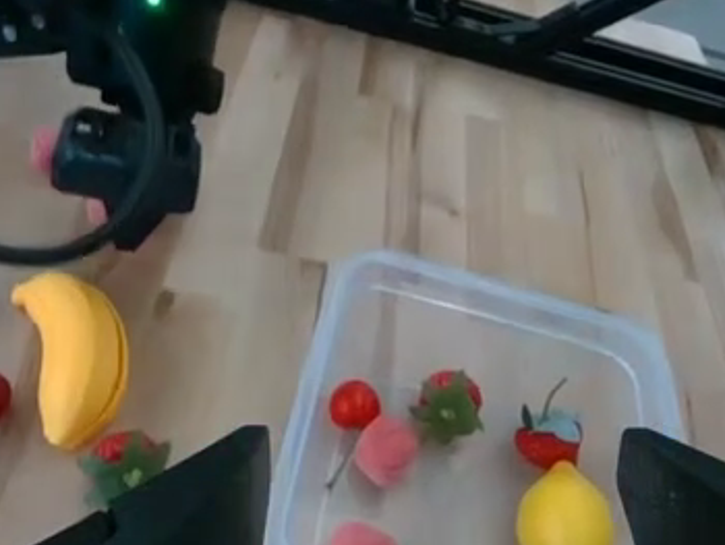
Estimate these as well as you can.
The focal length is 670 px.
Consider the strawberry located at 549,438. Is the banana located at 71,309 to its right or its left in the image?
left
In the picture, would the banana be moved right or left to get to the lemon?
right
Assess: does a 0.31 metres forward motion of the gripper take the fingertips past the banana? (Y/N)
Y
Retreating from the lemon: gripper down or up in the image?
up
